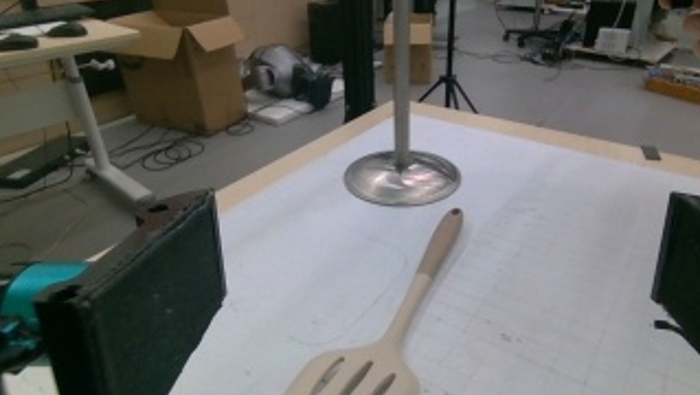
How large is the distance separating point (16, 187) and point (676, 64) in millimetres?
3878

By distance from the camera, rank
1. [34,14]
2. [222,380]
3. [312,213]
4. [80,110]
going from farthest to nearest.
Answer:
[80,110] > [34,14] > [312,213] > [222,380]

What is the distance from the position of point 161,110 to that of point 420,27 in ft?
4.769

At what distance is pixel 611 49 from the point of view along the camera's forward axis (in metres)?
3.060

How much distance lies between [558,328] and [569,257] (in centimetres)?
10.0

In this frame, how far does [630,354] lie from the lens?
0.347 metres

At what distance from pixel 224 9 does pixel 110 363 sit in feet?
7.860

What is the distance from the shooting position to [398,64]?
1.754 ft

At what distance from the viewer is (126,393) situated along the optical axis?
2.77 inches

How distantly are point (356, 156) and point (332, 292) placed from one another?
0.918ft

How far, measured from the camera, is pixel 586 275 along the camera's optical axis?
0.425 metres

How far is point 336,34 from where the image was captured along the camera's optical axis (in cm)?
302.8

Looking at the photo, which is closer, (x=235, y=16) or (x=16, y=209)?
(x=16, y=209)

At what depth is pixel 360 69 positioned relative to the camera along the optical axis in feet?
5.580

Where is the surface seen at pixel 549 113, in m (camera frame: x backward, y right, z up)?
(-2.396, 1.046, 0.442)

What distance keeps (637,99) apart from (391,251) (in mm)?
2645

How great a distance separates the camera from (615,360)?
0.343 m

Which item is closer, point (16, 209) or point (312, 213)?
point (312, 213)

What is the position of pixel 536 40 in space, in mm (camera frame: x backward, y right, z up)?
(-3483, 1424, 1198)

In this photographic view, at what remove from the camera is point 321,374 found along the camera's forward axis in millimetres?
317

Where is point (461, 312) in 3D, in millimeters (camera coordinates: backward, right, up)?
(-396, 95, -97)

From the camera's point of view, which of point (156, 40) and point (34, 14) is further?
point (156, 40)

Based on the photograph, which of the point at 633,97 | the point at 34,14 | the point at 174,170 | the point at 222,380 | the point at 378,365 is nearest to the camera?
the point at 378,365
